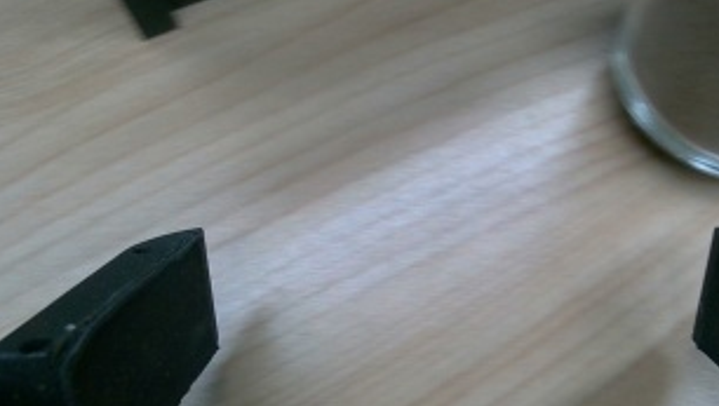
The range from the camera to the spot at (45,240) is 3 inches.
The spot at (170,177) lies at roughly 3 inches from the camera.
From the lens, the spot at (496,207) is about 3 inches away.
